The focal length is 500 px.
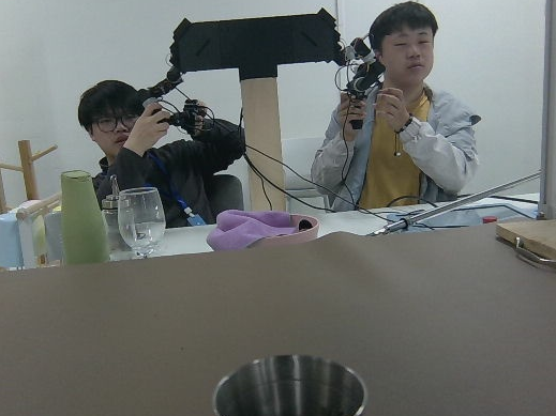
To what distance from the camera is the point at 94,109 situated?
4.817 feet

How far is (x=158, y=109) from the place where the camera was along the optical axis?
134.8 cm

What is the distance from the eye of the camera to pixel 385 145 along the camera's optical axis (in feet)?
4.974

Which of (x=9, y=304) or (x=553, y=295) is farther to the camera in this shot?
(x=9, y=304)

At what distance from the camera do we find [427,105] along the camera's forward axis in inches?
60.19

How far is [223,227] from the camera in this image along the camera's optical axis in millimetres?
913

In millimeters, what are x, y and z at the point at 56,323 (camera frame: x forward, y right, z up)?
(514, -233, -122)

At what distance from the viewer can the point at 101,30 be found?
242.7cm

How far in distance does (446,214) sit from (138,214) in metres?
0.724

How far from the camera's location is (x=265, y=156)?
1.316 metres

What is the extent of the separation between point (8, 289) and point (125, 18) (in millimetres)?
2112

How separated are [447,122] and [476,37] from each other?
57.88 inches

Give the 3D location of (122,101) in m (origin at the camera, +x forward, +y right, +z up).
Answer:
(1.470, -0.463, 0.320)

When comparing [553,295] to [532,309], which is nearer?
[532,309]

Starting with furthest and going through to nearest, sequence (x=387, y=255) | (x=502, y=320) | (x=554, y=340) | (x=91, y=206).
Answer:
(x=91, y=206) → (x=387, y=255) → (x=502, y=320) → (x=554, y=340)

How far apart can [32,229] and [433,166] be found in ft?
3.384

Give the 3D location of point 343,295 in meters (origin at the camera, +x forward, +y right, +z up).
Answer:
(0.540, 0.070, -0.095)

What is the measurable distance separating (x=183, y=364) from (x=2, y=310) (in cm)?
28.2

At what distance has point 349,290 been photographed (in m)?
0.553

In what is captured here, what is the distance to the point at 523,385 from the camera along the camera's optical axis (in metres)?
0.352

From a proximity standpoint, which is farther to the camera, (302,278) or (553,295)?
(302,278)

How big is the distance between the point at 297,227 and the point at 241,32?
0.616m

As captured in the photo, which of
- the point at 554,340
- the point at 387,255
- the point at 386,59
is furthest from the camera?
the point at 386,59
